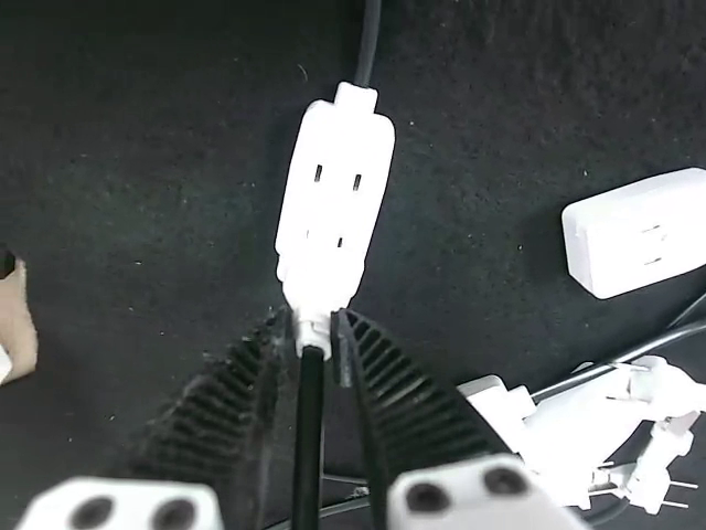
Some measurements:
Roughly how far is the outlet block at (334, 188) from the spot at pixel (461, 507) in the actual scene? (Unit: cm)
approx. 10 centimetres

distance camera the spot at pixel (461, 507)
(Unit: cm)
approx. 7 centimetres

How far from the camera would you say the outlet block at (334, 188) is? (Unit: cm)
approx. 15 centimetres

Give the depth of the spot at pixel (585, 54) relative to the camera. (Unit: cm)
approx. 15 centimetres

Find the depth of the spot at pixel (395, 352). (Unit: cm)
approx. 11 centimetres

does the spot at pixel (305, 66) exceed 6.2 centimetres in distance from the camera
yes

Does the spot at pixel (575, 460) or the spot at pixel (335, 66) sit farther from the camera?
the spot at pixel (575, 460)

